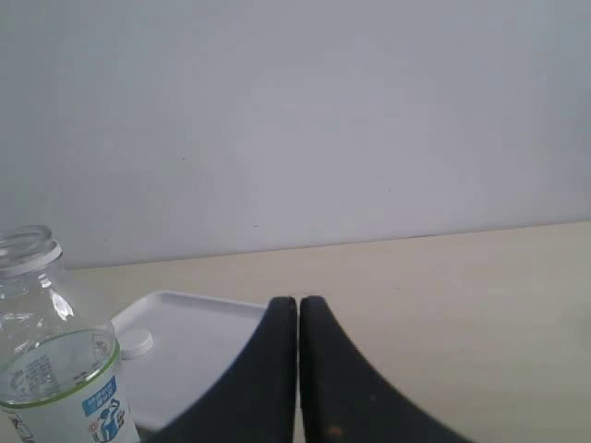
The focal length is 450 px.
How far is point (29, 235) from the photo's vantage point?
263mm

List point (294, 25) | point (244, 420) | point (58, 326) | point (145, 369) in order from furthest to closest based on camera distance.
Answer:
point (294, 25) > point (145, 369) > point (58, 326) > point (244, 420)

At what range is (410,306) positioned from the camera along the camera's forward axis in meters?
0.527

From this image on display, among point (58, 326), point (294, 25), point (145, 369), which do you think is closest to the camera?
point (58, 326)

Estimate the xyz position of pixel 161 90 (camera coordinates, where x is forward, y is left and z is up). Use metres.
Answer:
(0.635, 0.185, 0.157)

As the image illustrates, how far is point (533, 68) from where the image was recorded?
61.2 centimetres

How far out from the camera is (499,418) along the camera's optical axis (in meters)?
0.368

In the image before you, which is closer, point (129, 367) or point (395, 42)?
point (129, 367)

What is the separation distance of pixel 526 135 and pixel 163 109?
51.3cm

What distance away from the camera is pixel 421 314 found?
0.511 m

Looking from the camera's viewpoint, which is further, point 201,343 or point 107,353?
point 201,343

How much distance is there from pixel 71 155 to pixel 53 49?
148 millimetres

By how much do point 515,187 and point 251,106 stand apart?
0.406 metres

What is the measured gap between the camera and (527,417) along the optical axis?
36.6cm

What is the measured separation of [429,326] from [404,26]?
1.232 feet

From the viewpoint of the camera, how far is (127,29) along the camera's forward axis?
604mm

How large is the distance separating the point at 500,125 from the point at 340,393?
654 mm

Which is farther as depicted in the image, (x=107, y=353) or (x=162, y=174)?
(x=162, y=174)

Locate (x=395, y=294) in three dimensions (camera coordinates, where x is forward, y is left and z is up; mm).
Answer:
(556, -124, -111)

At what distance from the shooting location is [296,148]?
659 millimetres

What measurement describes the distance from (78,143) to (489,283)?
59.3cm

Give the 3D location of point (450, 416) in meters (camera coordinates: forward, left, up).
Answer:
(0.375, -0.127, -0.174)

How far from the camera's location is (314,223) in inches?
27.76
